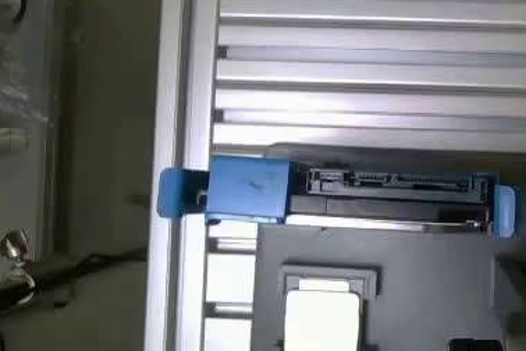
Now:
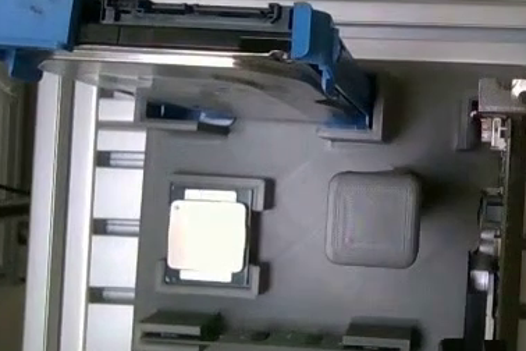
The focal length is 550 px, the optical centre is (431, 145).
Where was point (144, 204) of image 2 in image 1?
[257, 292]
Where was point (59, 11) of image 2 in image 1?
[275, 186]
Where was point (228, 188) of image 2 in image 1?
[340, 278]
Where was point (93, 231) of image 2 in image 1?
[205, 315]
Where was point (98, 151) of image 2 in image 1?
[209, 237]
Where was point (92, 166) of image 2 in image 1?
[204, 253]
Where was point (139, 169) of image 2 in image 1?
[249, 255]
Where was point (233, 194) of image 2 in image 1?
[345, 284]
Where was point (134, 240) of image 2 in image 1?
[245, 323]
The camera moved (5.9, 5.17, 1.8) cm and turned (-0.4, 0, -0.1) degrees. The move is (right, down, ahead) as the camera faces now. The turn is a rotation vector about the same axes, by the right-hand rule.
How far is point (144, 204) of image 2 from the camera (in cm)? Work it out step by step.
In image 1: (257, 292)
Lens distortion: small
Corrected for the turn = (257, 292) rotated by (0.4, 0, 0.1) degrees = (257, 288)
Disparity in x = 257 − 144 = 113 px
Pixels from centre = 257 − 431 = -174 px
Depth = (focal length × move right − pixels from centre × move ahead) ÷ disparity = (550 × 5.9 − (-174) × 1.8) ÷ 113 = (3245 − (-313.2)) ÷ 113 = 3558.2 ÷ 113 = 31.5 cm
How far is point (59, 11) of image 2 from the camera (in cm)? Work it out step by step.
In image 1: (275, 186)
Lens distortion: too large to triangulate
Estimated depth ≈ 15.9 cm
